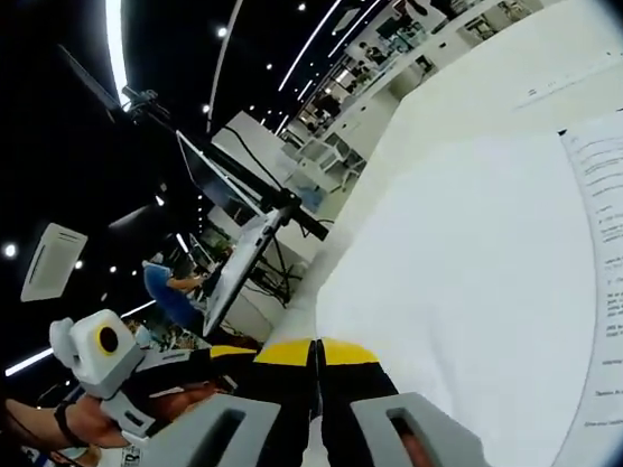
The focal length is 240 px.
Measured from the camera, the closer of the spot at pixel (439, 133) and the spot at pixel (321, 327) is the spot at pixel (321, 327).
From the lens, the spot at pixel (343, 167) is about 325.9 cm away.
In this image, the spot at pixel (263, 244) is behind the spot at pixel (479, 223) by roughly 21.7 cm.
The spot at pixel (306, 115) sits 503.8 cm from the camera.
